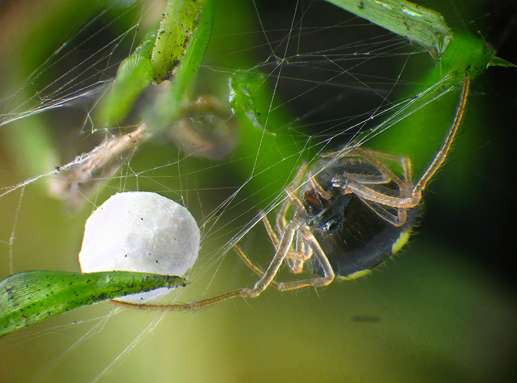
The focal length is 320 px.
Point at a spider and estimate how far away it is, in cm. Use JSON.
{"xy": [338, 218], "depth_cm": 0.9}
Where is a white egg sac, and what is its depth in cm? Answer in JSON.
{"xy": [139, 237], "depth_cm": 0.7}
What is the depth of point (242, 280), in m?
0.011
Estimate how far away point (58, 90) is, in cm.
0.9
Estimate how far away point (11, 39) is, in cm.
0.9
